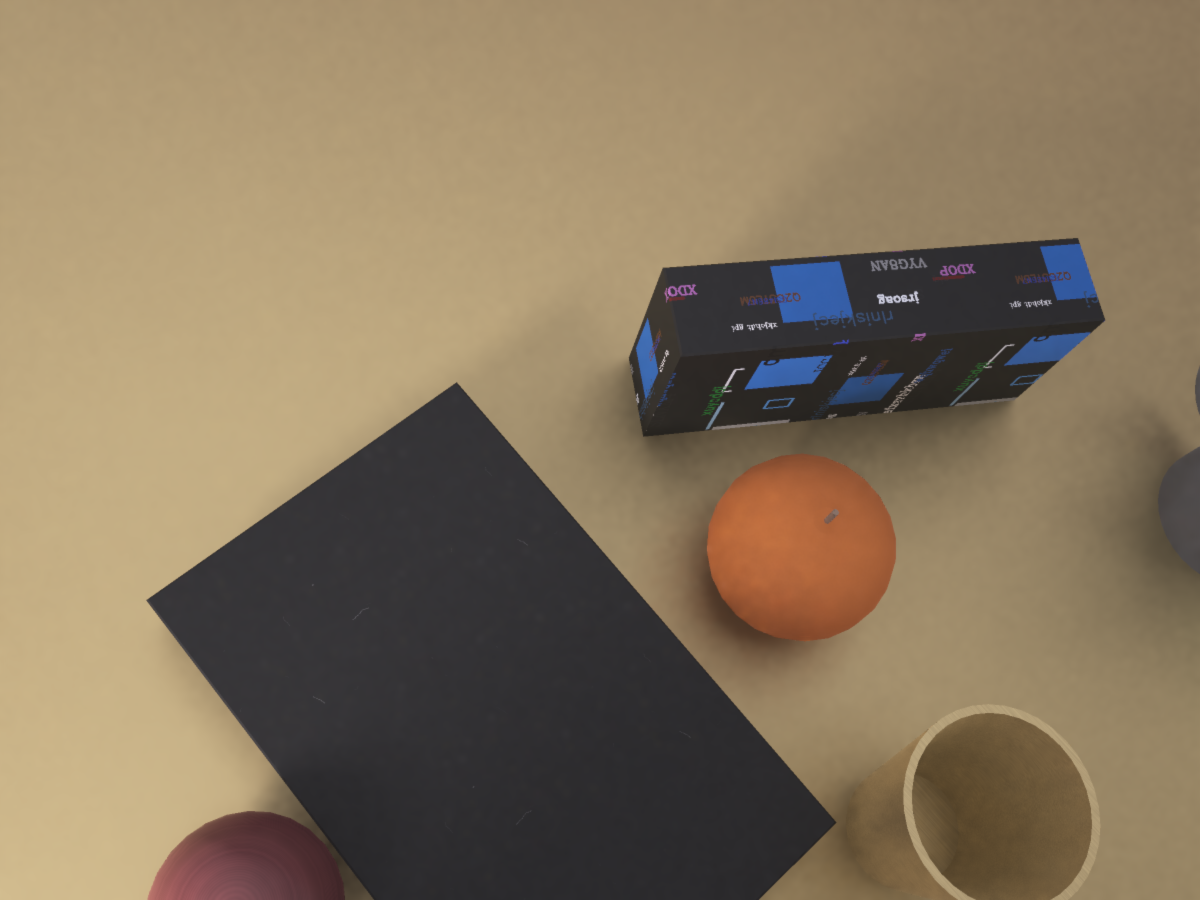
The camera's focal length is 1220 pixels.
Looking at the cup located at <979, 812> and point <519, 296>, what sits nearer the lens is the cup located at <979, 812>.
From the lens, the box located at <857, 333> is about 48.2 cm away.
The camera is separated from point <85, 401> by 51.5 cm.
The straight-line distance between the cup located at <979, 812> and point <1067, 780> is 6.1 cm.
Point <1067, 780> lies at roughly 43.0 cm from the camera.
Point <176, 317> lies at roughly 53.4 cm from the camera.
